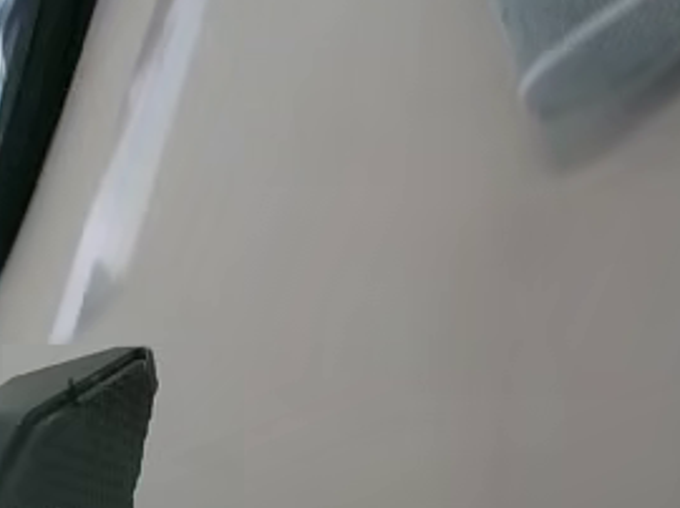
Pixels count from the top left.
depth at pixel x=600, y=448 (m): 0.122
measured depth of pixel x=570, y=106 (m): 0.147
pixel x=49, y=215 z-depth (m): 0.435
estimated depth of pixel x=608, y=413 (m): 0.123
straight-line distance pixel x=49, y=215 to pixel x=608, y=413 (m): 0.351
